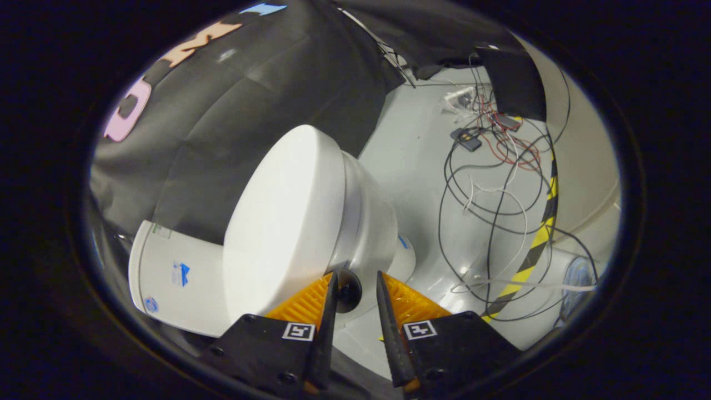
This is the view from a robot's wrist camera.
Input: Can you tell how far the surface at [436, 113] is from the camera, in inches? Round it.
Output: 27 inches.
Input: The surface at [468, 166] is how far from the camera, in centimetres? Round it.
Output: Close to 48 centimetres.
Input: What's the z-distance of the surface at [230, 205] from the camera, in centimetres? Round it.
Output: 56 centimetres, roughly.
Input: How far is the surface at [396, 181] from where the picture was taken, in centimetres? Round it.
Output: The camera is 63 centimetres from the surface at [396, 181].
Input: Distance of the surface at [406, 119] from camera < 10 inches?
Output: no
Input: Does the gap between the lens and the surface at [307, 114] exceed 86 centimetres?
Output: no
